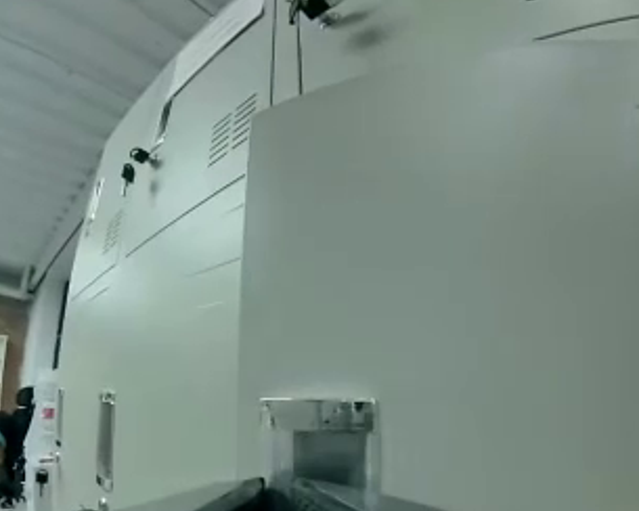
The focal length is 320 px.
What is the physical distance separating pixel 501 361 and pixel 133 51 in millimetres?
2108

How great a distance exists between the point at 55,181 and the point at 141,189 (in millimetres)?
2762

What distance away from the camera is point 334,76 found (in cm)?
25.2

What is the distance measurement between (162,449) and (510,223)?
29.0 cm

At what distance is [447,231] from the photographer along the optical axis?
128 mm

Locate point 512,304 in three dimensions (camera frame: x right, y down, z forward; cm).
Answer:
(7.4, 1.6, 11.2)

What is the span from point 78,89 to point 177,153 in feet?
6.469

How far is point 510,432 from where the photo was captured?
0.317 ft

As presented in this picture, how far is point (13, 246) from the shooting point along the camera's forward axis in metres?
3.004

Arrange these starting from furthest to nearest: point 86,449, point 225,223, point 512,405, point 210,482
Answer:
point 86,449, point 225,223, point 210,482, point 512,405

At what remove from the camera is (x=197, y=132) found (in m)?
0.373

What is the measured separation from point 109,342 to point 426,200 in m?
0.401

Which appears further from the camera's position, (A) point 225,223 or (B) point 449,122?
(A) point 225,223

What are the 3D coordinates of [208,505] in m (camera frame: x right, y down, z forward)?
(-0.029, 0.066, 0.065)

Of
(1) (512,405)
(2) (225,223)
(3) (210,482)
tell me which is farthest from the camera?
(2) (225,223)

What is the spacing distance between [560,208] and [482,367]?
2.94 inches

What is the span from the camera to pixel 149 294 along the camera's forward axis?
312 mm

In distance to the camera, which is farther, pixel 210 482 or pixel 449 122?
pixel 210 482

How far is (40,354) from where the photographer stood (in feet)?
9.464

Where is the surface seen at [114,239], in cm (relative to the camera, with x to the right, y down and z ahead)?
(-32.2, -3.7, 45.0)

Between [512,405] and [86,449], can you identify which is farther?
[86,449]

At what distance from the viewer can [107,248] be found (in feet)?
1.519

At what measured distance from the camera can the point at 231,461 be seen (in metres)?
0.171
